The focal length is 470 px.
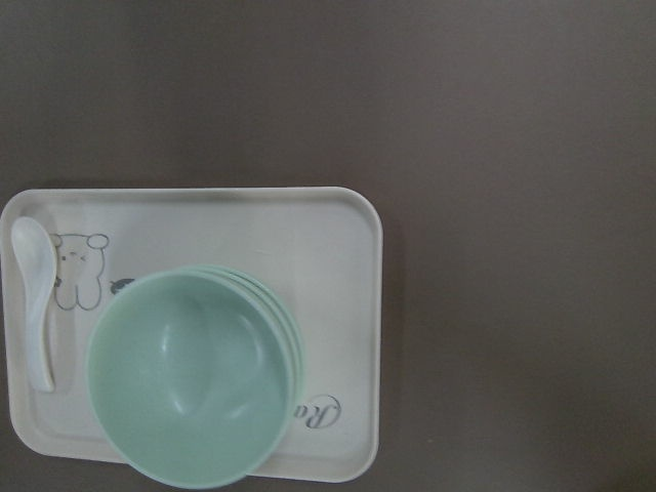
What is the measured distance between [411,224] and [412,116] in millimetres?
77

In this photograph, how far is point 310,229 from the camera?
34.8 cm

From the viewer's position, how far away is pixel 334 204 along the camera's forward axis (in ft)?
1.127

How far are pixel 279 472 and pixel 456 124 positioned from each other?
29.0 centimetres

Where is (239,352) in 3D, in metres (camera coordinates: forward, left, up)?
(0.346, 0.065, -0.079)

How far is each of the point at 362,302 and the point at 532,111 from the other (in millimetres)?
177

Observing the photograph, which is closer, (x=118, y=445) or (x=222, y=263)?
(x=118, y=445)

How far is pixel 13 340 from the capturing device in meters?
0.389

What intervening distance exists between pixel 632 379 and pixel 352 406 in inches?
7.72

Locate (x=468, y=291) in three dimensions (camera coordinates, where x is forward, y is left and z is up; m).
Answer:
(0.337, -0.100, -0.034)

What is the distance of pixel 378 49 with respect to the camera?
0.333 m

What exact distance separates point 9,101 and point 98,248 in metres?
0.139

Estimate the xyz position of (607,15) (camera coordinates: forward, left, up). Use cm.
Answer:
(30.8, -18.3, 15.0)

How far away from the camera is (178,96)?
0.358 m

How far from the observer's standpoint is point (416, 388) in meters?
0.348

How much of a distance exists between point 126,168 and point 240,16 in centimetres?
14.4

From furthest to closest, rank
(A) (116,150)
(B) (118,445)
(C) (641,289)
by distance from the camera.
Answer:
1. (A) (116,150)
2. (C) (641,289)
3. (B) (118,445)

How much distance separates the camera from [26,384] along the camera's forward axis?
0.394 meters

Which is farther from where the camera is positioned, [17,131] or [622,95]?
[17,131]

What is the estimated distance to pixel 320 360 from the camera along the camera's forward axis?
1.164 feet

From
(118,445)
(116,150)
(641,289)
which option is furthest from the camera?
(116,150)

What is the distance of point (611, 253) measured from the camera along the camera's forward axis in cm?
32.0

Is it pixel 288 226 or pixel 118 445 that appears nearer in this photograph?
pixel 118 445
